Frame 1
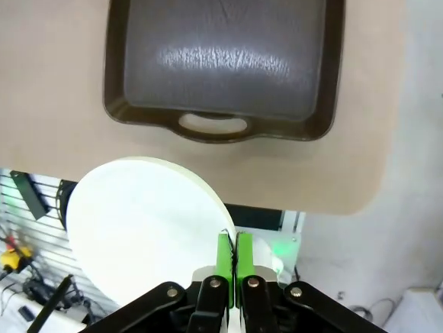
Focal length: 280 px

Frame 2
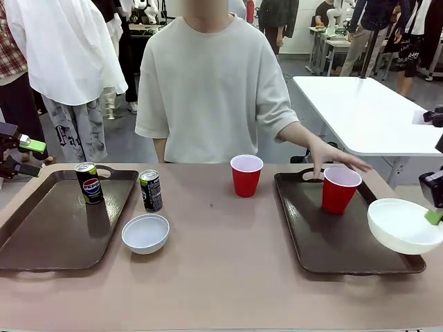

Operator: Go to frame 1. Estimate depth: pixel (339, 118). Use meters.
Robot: about 0.332 m
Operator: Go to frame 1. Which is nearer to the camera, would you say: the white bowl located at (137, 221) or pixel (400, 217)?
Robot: the white bowl located at (137, 221)
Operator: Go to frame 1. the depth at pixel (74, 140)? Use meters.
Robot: about 0.381 m
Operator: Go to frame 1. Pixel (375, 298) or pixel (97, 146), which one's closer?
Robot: pixel (97, 146)
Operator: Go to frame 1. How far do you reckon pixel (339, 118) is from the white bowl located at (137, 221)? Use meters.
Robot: about 0.278 m
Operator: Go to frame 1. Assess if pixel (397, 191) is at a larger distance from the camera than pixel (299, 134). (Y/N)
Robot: Y
